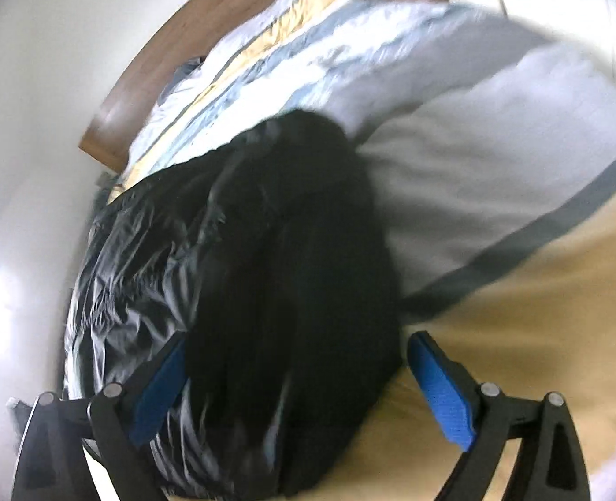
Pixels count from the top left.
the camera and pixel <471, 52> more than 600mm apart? no
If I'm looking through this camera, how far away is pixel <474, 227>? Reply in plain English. In this image, the depth of pixel <474, 227> is roughly 170mm.
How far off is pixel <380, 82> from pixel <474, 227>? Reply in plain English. A straight line from pixel <474, 227> to pixel <380, 82> would be 260mm long.
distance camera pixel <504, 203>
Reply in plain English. Pixel <504, 203> sits 160mm from the camera.
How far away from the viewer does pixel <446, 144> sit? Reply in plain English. Seen from the camera, pixel <446, 144> lies at a depth of 210mm.
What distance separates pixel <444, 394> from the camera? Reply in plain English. The range from the camera to pixel <444, 394> is 74mm.
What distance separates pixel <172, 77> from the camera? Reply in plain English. Pixel <172, 77> has a depth from the camera of 1172mm.
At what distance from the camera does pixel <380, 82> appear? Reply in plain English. The range from the camera to pixel <380, 82> is 314mm.
